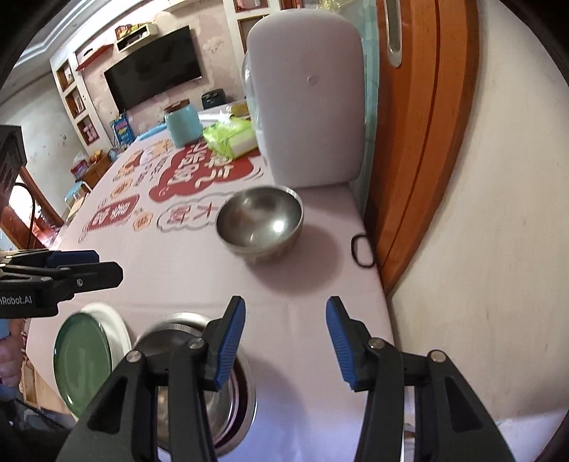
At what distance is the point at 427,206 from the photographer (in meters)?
0.140

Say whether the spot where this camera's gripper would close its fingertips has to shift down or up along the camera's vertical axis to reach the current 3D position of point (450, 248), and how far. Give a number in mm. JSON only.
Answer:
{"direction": "up", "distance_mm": 34}

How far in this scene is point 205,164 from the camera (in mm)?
478

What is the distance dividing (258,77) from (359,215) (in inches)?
9.46

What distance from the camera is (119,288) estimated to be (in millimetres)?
291

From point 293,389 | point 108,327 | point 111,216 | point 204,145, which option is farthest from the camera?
point 204,145

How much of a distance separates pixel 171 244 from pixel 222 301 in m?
0.152

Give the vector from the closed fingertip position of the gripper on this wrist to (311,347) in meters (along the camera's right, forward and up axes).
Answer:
(0.026, 0.084, -0.073)

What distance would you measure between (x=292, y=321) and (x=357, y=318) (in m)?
0.073

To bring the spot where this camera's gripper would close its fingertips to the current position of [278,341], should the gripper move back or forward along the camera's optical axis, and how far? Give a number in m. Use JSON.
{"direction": "forward", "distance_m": 0.092}

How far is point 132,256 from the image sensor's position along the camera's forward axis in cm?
33.1

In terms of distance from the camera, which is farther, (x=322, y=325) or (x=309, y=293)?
(x=309, y=293)

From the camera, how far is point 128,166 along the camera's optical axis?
614 mm

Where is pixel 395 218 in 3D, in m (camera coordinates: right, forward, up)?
(0.115, 0.204, 0.028)

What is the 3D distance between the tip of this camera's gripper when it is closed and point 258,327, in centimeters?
12.4

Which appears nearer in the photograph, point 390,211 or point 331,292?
point 390,211

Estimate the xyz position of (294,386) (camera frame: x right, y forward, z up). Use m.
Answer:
(0.010, 0.189, -0.145)

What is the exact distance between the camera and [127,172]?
58.1 centimetres

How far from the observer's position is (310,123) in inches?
9.88

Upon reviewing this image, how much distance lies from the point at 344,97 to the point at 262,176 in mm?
227

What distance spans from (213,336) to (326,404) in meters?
0.166

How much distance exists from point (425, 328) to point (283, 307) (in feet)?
0.519

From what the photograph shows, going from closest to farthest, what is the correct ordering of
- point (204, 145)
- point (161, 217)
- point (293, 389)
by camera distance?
point (293, 389) < point (161, 217) < point (204, 145)

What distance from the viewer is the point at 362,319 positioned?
222 mm

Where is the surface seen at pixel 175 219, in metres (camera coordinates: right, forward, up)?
(-0.207, 0.370, 0.048)

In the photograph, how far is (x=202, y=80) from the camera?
158.3 centimetres
